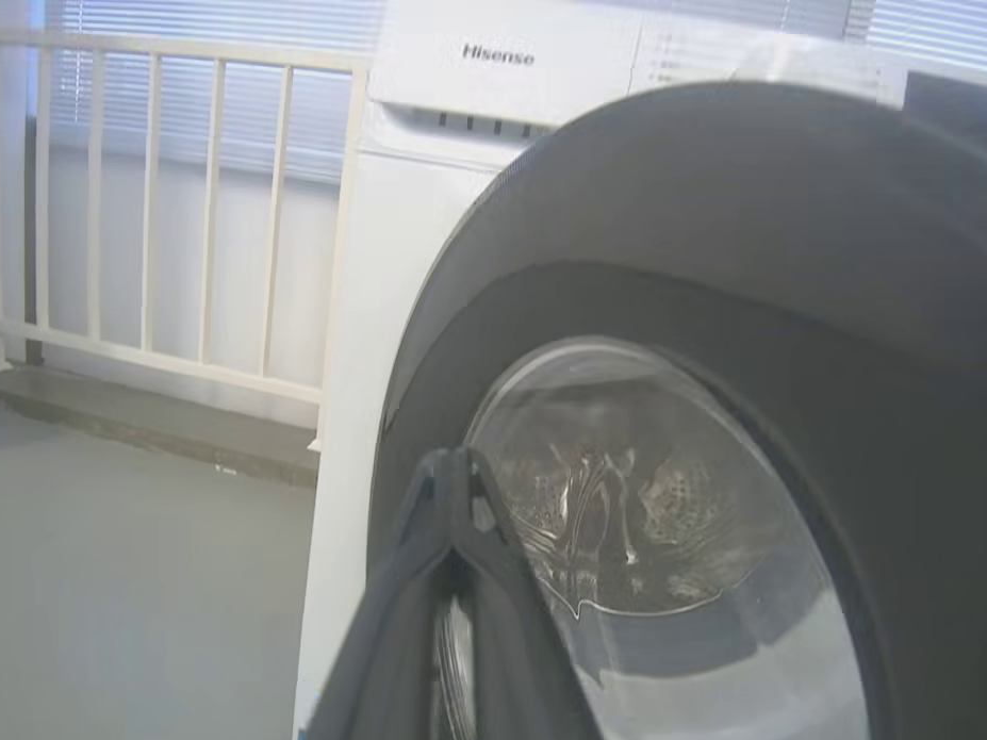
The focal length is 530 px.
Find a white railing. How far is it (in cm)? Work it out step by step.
Position in the image: (44, 40)
Edges: (130, 363), (172, 39)
Span in pixels = √((172 − 130)² + (363 − 39)²) = 327 px
True span ≈ 79.1 cm
Depth = focal length × true span / span in pixels = 530 × 79.1 / 327 = 128.2 cm
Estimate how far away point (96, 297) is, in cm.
137.4
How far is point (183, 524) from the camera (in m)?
1.07
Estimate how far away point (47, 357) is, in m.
1.50
